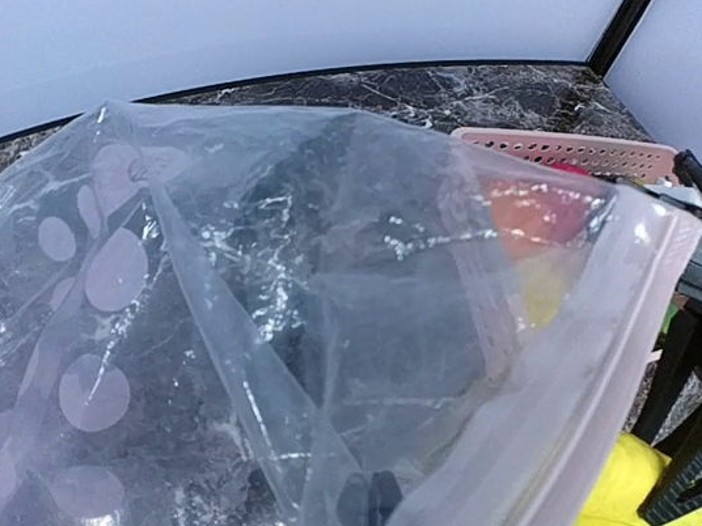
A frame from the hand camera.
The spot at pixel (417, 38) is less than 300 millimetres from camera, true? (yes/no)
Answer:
No.
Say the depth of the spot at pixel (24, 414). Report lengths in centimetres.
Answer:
24.1 centimetres.
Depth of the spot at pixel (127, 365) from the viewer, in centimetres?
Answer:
25.8 centimetres.
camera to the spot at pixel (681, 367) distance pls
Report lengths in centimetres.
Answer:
15.2 centimetres.
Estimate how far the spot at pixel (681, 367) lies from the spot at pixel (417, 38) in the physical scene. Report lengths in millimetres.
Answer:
489 millimetres.
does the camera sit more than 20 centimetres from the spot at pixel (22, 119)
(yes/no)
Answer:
Yes.
